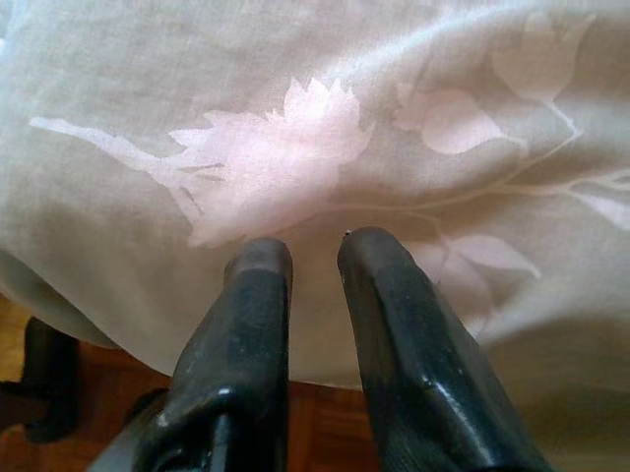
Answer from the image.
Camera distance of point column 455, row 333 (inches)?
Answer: 2.4 inches
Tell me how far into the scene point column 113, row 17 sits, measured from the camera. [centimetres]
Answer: 11.2 centimetres
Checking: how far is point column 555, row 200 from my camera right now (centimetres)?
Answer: 11.3 centimetres
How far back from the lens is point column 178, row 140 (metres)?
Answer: 0.114 metres
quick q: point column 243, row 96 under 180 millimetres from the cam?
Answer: Yes
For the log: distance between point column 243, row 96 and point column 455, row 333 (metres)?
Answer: 0.086 metres
